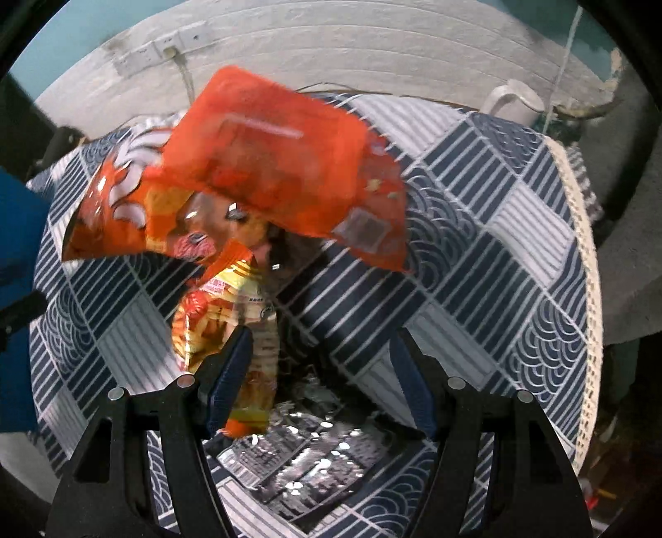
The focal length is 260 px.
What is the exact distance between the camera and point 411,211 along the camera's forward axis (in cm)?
17.0

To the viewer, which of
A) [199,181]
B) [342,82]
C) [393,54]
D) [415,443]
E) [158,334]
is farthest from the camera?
[342,82]

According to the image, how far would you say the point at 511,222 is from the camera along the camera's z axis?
0.526ft

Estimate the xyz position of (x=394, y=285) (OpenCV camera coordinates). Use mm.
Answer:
(48, 12, 161)

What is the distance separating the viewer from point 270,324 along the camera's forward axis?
0.115m

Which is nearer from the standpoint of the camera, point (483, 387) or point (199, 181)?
point (199, 181)

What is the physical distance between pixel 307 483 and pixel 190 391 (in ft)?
0.314

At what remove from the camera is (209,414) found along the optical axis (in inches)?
2.49

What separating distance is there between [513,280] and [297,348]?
0.164 meters

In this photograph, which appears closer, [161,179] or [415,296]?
[161,179]

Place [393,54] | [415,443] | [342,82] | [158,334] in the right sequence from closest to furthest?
[415,443]
[158,334]
[393,54]
[342,82]

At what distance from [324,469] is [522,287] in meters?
0.183

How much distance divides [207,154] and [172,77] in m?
0.772

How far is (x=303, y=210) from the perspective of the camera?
113 millimetres

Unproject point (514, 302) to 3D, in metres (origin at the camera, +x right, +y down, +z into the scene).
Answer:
(0.144, 0.026, 0.148)

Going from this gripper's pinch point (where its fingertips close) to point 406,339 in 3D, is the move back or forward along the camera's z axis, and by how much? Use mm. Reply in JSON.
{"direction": "back", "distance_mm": 33}

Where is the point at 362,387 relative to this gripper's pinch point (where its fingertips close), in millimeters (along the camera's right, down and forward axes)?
(25, 38, 17)

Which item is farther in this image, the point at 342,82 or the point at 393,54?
the point at 342,82

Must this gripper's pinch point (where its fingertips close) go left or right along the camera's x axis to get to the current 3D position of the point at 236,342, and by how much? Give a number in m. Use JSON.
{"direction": "left", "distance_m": 0.033}

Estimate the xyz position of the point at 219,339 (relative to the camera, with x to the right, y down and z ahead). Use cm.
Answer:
(-4.5, 3.2, 10.4)

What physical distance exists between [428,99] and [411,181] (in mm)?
681

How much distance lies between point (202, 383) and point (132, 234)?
0.311 ft

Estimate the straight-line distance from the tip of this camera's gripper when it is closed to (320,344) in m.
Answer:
0.028

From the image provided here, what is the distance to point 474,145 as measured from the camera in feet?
0.560

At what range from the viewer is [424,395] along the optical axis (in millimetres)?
70

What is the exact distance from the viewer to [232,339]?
0.307ft

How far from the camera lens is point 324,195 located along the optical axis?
116 millimetres
